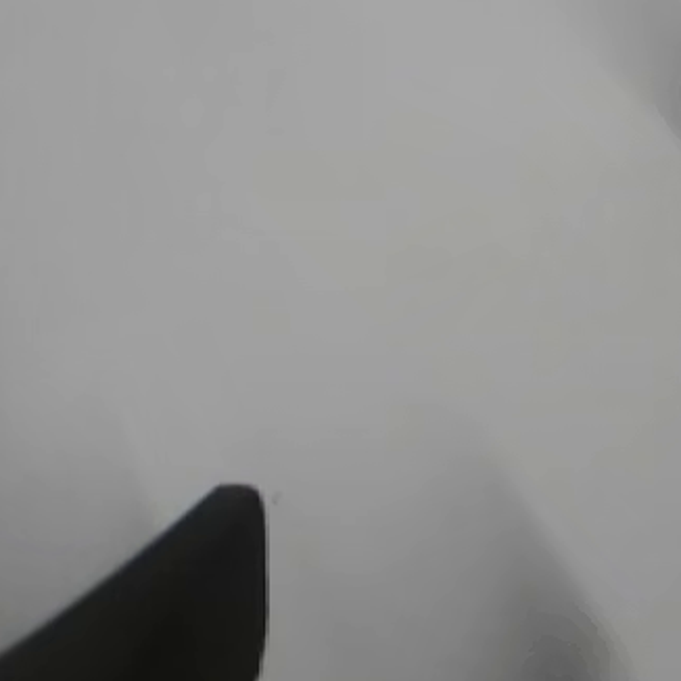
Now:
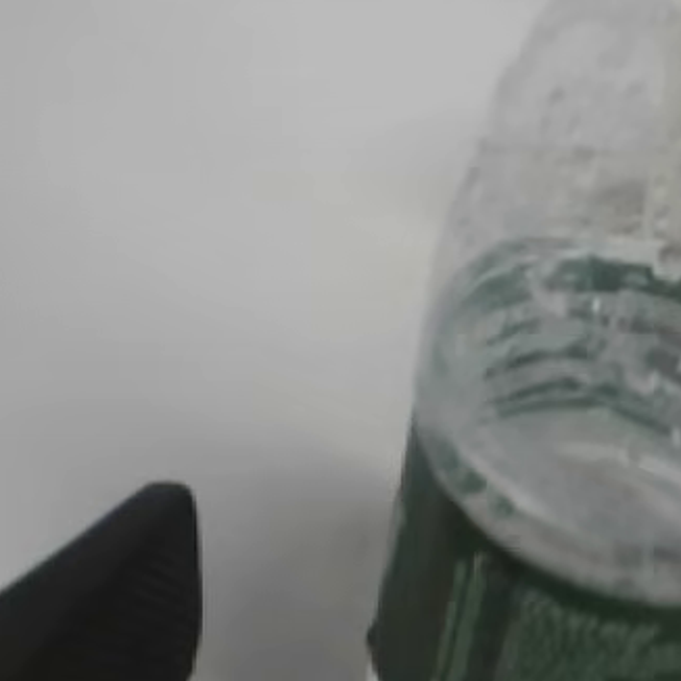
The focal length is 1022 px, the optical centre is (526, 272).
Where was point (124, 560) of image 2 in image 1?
on the gripper
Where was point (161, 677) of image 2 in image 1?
on the gripper
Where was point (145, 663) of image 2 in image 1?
on the gripper
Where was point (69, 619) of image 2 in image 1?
on the gripper
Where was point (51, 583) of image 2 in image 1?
on the gripper
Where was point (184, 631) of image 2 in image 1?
on the gripper
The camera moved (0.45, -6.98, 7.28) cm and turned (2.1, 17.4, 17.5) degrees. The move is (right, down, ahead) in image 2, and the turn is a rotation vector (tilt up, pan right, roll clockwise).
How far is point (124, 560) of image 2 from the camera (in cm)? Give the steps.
Same point in image 1: it moves with the camera, so can't triangulate
Depth ≈ 9.7 cm
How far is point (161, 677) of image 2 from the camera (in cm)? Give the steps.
Same point in image 1: it moves with the camera, so can't triangulate
Depth ≈ 10.7 cm
